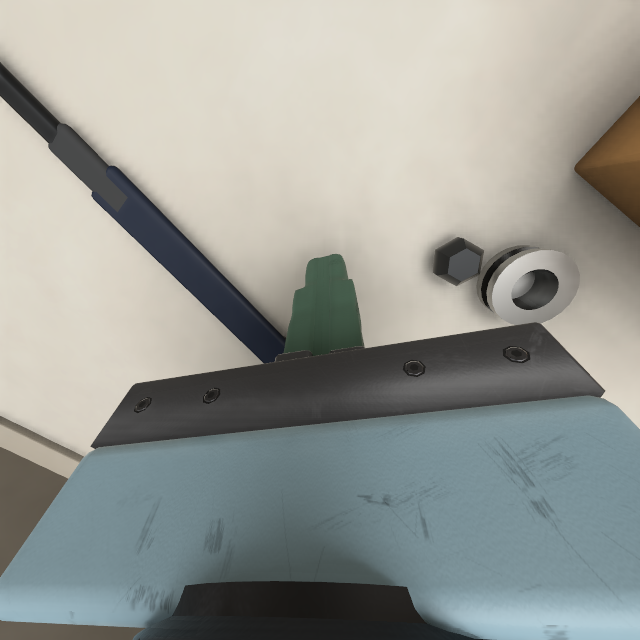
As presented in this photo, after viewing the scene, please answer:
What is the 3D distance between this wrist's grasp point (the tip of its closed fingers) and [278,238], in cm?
5.8

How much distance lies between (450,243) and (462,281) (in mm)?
25

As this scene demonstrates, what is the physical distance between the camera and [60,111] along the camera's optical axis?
169mm

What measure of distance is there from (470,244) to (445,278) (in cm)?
2.4

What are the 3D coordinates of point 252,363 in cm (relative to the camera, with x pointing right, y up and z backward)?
(-5.9, -3.8, -23.0)

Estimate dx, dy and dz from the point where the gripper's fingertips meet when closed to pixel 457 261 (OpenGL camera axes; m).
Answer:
(0.079, 0.008, -0.009)

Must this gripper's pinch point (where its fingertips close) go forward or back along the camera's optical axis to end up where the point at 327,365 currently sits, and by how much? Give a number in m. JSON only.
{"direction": "back", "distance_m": 0.085}

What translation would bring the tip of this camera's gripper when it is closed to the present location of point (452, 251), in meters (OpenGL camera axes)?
(0.076, 0.014, -0.010)

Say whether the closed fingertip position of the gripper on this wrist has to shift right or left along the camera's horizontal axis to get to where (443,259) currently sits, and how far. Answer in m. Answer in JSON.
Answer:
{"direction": "right", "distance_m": 0.072}

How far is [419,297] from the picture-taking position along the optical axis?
192mm

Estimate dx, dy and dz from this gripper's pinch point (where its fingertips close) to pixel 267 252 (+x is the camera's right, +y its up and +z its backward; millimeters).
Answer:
(-43, 21, -40)

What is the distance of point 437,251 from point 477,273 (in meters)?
0.027

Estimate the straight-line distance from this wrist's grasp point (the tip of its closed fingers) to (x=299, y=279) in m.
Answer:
0.050

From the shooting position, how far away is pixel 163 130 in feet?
0.547

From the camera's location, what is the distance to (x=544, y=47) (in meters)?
0.134

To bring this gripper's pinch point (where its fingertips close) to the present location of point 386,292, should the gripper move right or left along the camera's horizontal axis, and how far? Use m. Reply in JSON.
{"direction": "right", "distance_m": 0.044}

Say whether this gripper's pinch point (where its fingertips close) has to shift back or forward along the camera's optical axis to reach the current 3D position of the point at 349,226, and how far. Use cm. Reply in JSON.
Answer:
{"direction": "forward", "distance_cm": 2.8}

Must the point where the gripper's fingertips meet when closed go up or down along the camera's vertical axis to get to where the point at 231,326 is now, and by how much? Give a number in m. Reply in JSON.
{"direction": "down", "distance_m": 0.033}

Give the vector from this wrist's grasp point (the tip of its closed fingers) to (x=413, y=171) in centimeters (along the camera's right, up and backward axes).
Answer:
(5.3, 6.4, -1.1)

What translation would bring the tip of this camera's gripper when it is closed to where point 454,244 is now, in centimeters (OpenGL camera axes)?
(7.8, 1.9, -1.1)
